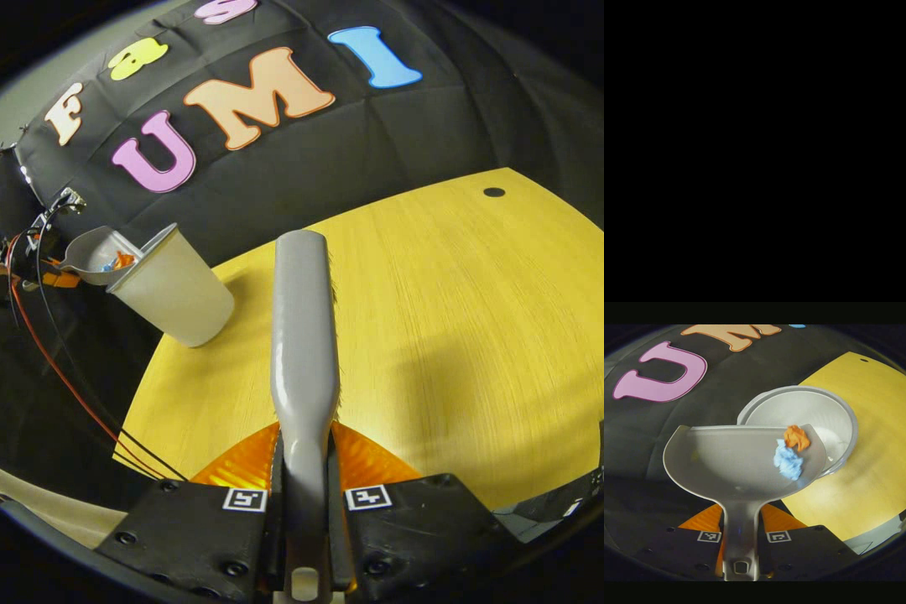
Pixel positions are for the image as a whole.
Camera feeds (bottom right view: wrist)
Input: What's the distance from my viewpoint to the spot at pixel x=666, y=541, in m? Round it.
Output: 0.05
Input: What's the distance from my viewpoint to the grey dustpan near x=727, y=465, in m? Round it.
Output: 0.15
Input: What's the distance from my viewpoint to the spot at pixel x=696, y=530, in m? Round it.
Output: 0.06
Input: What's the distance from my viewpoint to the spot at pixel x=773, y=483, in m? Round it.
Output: 0.14
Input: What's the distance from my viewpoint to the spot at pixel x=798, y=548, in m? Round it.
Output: 0.05
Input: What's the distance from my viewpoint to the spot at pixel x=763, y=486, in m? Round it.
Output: 0.14
